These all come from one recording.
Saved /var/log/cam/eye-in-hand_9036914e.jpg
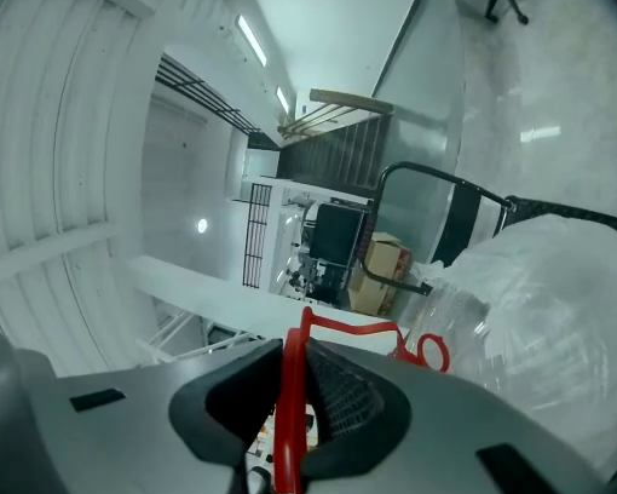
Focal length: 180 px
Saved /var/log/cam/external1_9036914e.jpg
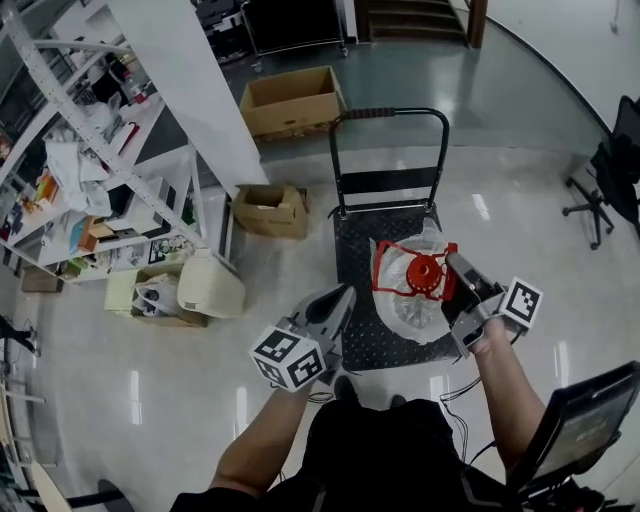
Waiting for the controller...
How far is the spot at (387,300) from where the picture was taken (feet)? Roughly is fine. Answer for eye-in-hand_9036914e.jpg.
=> 5 feet
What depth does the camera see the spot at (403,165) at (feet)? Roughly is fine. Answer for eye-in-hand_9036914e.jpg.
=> 2 feet
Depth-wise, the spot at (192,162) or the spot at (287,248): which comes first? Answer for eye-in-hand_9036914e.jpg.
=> the spot at (192,162)
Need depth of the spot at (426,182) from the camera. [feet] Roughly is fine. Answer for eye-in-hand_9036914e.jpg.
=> 4 feet
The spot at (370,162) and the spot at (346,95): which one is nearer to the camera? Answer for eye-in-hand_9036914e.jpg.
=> the spot at (346,95)
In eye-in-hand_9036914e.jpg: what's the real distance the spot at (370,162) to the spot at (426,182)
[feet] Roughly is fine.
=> 6 feet
